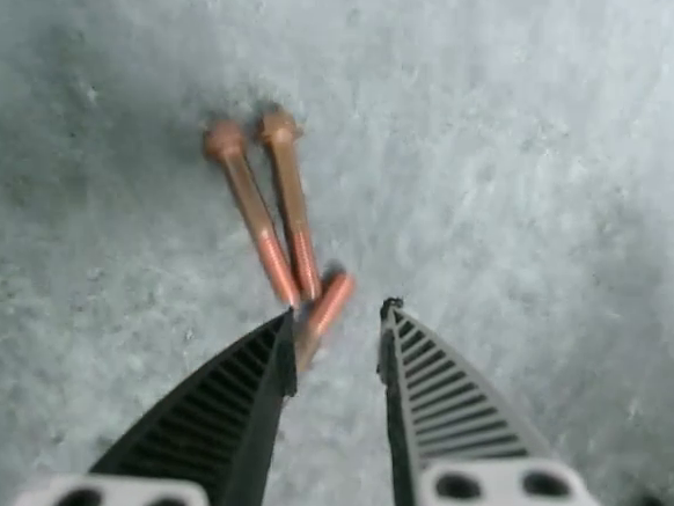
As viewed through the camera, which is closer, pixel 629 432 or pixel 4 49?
pixel 4 49

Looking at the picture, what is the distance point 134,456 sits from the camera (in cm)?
8.5

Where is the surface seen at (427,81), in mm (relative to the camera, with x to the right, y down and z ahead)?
(42, -79, 241)

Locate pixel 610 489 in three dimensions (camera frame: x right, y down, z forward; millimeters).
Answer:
(119, 103, 230)

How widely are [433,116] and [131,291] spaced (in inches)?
5.90

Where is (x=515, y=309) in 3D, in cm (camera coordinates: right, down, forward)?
(7.9, 2.5, 23.3)

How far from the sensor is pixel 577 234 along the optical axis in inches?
9.82

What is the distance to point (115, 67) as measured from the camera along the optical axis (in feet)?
0.669

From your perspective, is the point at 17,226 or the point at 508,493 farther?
the point at 17,226

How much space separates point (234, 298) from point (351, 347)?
0.051 m

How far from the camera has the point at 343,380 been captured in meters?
0.207

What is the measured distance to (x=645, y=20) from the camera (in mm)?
287

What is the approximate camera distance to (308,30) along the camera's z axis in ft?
0.751

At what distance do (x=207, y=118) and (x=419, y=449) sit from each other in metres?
0.166

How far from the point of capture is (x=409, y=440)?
8.7cm

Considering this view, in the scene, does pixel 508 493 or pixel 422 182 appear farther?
pixel 422 182

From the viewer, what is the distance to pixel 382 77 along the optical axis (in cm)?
23.5

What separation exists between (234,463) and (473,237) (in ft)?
0.565

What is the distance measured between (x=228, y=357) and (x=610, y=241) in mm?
212

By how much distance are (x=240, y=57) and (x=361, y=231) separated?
89 millimetres

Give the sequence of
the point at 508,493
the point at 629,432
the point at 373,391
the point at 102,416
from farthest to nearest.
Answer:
the point at 629,432
the point at 373,391
the point at 102,416
the point at 508,493

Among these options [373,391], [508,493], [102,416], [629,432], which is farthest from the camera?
[629,432]

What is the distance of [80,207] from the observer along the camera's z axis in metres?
0.193
